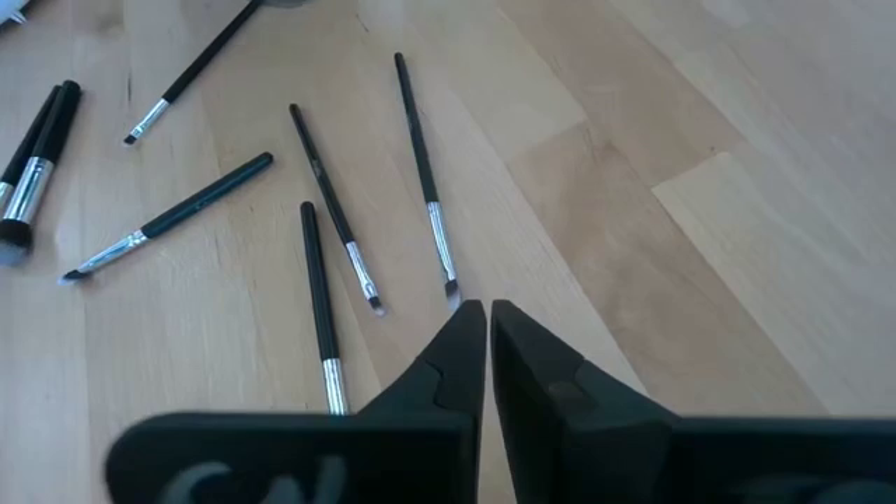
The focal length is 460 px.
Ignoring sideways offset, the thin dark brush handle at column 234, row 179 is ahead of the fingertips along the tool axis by 15.2 cm.
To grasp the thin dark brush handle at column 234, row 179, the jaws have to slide left.
